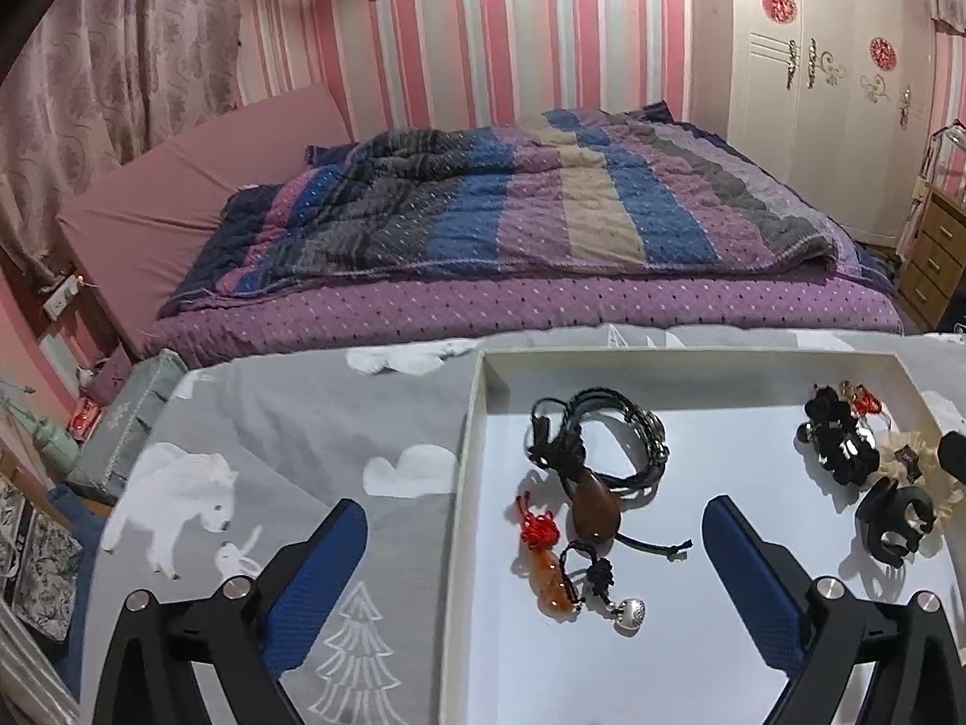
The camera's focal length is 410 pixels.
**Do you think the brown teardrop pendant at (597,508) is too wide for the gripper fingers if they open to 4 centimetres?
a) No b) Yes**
a)

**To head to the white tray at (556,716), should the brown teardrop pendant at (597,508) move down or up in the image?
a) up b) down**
b)

